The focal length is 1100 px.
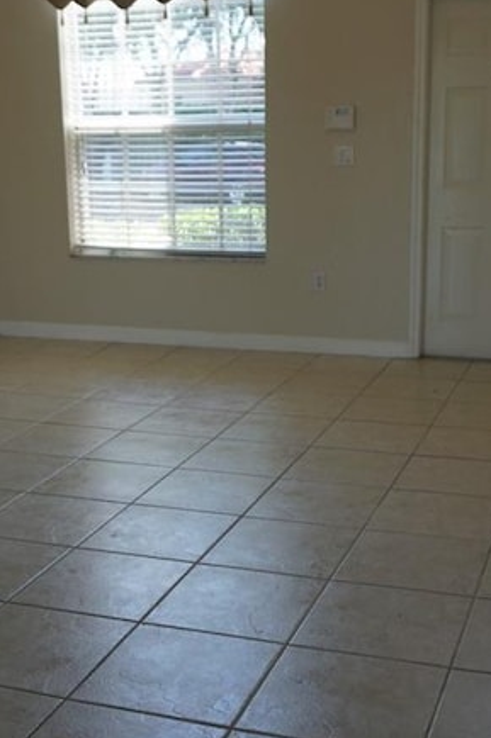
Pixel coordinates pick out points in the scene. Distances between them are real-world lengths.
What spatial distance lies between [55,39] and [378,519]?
12.7 ft

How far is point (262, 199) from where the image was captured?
6132mm

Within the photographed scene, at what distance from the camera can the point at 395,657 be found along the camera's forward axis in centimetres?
271

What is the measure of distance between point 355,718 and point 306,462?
1854 millimetres

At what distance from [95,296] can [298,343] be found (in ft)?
4.16

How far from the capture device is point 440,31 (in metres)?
5.69

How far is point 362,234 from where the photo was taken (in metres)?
5.97

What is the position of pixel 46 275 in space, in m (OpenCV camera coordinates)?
(-1.20, -0.56, 6.64)

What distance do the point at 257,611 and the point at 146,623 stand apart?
30 cm

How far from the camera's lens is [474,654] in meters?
2.72

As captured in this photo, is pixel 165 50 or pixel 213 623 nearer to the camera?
pixel 213 623

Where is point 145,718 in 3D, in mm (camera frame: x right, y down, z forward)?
(-225, 787, 2435)

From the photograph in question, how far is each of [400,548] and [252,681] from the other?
93 centimetres

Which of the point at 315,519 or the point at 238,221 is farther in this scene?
the point at 238,221

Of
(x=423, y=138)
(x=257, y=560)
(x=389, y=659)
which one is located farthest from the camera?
(x=423, y=138)

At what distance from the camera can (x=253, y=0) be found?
5.93 metres

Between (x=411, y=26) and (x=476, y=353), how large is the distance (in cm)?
172

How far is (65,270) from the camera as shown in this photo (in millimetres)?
6594

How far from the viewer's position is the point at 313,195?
5990 millimetres

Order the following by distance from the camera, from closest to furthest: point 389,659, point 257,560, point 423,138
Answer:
point 389,659 → point 257,560 → point 423,138

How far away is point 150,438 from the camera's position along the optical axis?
4564mm

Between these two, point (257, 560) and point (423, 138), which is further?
point (423, 138)

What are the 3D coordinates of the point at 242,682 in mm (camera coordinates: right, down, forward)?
(-8, 750, 2594)
